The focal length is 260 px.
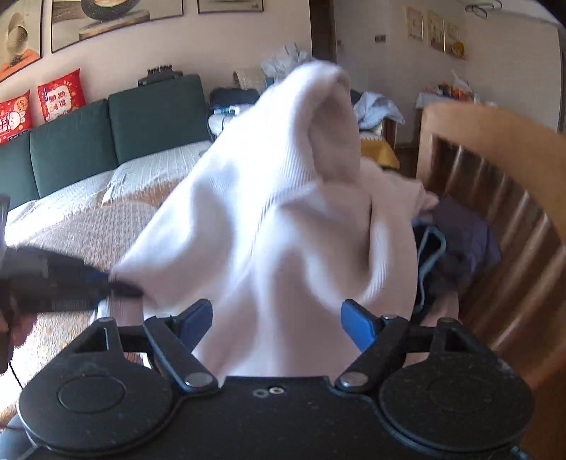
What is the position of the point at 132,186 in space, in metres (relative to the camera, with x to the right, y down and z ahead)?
(-0.618, -0.237, 0.976)

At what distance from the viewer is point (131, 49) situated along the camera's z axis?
1.160 m

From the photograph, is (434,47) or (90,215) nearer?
(90,215)

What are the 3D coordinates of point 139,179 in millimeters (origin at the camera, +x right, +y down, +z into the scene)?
(-612, -275, 1026)

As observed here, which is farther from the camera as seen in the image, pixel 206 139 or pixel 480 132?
pixel 206 139

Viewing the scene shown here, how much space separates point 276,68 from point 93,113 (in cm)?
121.3

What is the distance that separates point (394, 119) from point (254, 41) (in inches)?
44.11

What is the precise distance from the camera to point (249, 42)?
146.3 centimetres

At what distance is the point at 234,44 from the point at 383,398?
200.2cm

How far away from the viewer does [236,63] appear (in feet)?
4.939

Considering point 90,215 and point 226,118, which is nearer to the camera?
point 90,215

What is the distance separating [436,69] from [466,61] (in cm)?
84.2

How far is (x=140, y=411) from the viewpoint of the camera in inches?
1.66

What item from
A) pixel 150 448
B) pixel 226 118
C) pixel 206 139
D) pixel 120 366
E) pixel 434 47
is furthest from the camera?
pixel 434 47

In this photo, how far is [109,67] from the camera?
115.0cm

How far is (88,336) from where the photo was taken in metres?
0.067

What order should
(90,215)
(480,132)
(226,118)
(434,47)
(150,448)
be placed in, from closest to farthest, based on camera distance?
(150,448) → (480,132) → (90,215) → (226,118) → (434,47)

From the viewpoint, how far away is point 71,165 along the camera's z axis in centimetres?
117.5

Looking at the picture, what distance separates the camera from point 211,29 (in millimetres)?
1315

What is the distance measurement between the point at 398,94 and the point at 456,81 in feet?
2.498

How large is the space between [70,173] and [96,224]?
1.011 m

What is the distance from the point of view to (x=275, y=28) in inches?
58.01

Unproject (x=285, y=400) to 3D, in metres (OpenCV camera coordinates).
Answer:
(0.002, 0.035, 0.051)
